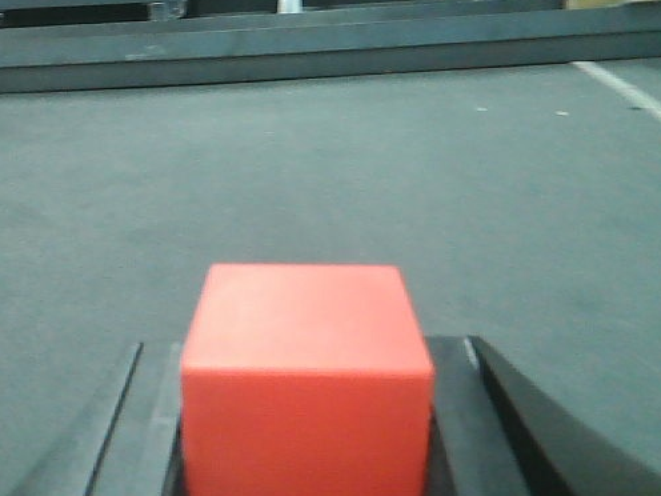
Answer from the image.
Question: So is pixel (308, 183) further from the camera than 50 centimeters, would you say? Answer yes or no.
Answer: yes

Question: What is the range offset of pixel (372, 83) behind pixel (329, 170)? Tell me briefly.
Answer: Depth-wise, pixel (372, 83) exceeds pixel (329, 170) by 28.8 centimeters.

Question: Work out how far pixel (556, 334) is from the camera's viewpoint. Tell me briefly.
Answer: The picture puts pixel (556, 334) at a depth of 45.9 centimeters.

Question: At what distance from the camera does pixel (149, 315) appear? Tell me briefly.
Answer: The distance from the camera to pixel (149, 315) is 48.9 centimeters.

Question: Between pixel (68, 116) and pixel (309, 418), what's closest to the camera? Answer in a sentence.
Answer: Of pixel (68, 116) and pixel (309, 418), nearest the camera position is pixel (309, 418).

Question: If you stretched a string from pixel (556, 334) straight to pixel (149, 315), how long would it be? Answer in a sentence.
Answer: The actual distance between pixel (556, 334) and pixel (149, 315) is close to 28.7 centimeters.

